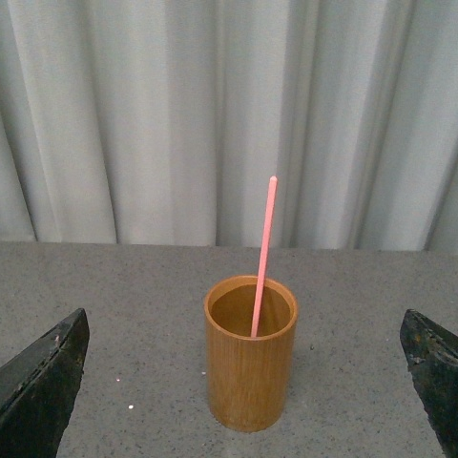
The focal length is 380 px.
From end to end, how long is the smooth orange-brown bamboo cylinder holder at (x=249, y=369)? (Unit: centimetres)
around 14.8 centimetres
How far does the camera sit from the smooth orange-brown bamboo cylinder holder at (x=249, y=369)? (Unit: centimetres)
around 31.3 centimetres
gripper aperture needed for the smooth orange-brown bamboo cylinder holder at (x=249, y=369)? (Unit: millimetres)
around 72 millimetres
